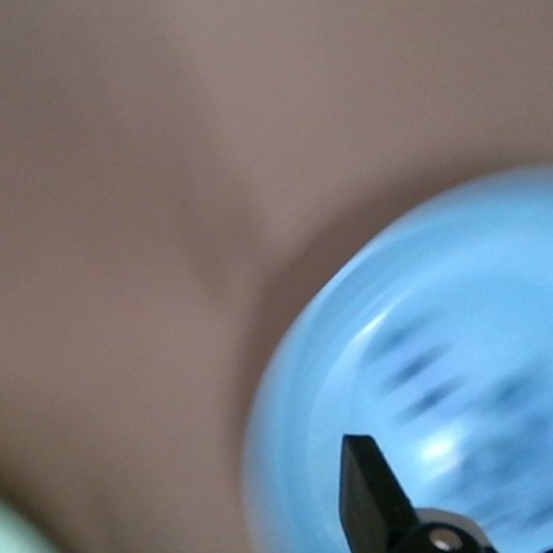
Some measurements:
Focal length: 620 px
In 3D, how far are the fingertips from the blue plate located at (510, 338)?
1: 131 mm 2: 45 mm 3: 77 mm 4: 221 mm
1: 131 mm
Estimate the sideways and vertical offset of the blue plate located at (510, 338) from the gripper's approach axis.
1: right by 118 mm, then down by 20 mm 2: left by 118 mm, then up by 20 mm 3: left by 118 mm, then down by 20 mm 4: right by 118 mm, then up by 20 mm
4: right by 118 mm, then up by 20 mm
